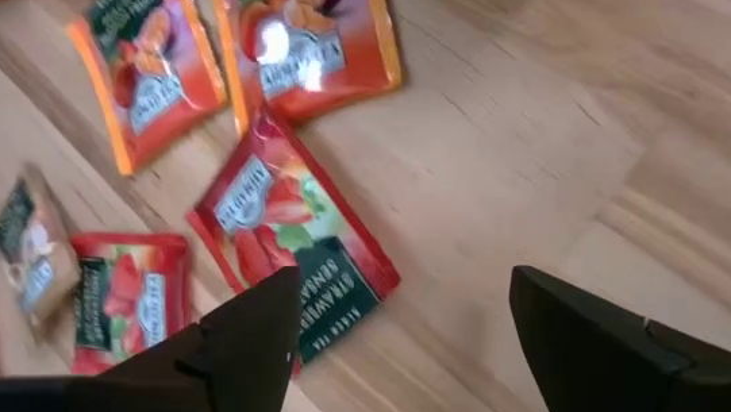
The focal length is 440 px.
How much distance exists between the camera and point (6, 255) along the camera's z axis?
238 mm

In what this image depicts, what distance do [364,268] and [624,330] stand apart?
81 millimetres

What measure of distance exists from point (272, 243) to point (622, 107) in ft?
0.37

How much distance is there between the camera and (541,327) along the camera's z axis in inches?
3.53

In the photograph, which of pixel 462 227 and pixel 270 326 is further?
pixel 462 227

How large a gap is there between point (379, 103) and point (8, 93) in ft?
0.72

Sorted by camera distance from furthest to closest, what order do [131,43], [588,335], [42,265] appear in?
[42,265], [131,43], [588,335]

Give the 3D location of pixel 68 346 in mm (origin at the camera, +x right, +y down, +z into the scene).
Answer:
(-148, 70, 218)

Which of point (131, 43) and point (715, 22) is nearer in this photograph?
point (715, 22)

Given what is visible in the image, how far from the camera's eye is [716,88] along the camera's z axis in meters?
0.10

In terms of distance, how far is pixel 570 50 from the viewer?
0.11 metres

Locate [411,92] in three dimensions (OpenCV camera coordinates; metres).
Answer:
(0.014, -0.035, 0.134)

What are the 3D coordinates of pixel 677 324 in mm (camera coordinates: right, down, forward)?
(76, 29, 104)

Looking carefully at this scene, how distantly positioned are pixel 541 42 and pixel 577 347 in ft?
0.26

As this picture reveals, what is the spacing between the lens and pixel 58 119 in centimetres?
21.6

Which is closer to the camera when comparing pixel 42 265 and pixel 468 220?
pixel 468 220

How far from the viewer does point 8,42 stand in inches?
9.24

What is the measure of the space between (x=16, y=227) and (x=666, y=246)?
284 mm

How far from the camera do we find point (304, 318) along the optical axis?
15.0 cm

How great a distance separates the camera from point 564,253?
0.12 m

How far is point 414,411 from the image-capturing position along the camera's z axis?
5.36 inches

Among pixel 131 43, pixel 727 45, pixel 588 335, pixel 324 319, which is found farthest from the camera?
pixel 131 43

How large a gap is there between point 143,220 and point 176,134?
0.139 feet
